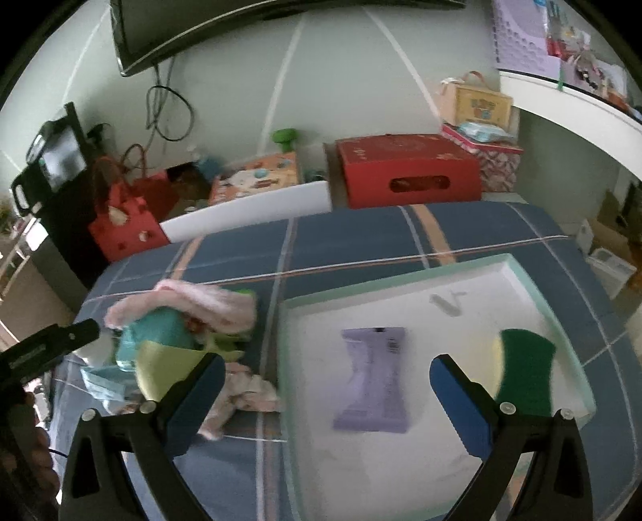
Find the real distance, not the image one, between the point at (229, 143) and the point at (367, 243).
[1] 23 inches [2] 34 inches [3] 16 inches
1
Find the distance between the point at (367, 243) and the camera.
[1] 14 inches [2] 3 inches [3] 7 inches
1
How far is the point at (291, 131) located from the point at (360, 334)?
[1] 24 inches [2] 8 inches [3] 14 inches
1
